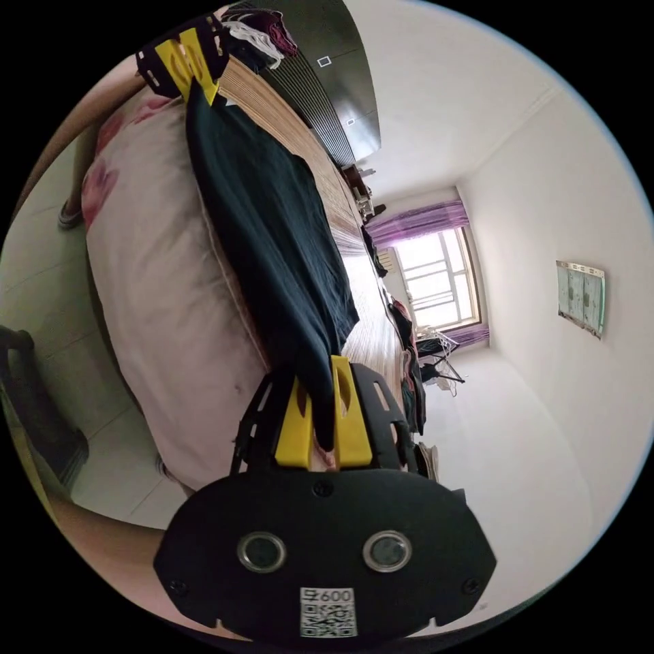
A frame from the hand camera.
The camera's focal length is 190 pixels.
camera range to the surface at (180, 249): 126 millimeters
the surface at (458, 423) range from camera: 3102 millimeters
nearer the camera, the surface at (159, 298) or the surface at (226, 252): the surface at (159, 298)
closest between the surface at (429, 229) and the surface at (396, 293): the surface at (429, 229)
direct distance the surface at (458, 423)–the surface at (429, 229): 4614 millimeters
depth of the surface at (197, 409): 125 millimeters
